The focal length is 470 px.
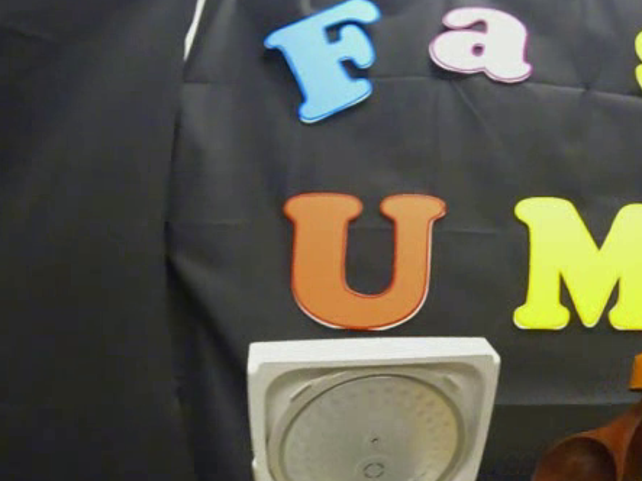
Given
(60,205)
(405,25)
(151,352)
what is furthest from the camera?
(405,25)

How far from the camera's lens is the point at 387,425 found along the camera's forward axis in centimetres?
37.9

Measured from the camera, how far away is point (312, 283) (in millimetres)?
901

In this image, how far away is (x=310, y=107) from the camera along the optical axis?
95.2 centimetres

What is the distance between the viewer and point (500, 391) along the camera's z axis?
777 mm

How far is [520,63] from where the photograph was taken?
867 mm

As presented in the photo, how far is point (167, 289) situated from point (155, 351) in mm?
147

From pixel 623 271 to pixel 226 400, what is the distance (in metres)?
0.860

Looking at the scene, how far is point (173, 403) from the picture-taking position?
86.2 cm

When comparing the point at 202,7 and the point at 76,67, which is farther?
the point at 202,7

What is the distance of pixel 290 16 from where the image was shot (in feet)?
3.246

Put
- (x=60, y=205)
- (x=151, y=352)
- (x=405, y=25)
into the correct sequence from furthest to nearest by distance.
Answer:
(x=405, y=25) > (x=151, y=352) > (x=60, y=205)

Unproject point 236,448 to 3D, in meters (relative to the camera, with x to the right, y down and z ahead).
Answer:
(-0.198, 0.483, 0.878)

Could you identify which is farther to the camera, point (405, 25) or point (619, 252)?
point (405, 25)

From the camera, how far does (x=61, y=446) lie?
63.0 centimetres

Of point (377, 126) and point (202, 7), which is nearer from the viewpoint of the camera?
point (377, 126)

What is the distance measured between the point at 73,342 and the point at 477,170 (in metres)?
0.831

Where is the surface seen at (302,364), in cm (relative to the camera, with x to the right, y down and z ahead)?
(-1.7, 10.7, 34.6)

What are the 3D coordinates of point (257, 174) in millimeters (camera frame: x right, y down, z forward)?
(-135, -156, 950)

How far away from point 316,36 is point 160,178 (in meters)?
0.487

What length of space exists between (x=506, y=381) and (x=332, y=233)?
0.469 m

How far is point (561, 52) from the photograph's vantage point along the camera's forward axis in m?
0.849

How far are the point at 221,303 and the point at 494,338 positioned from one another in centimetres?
54.6
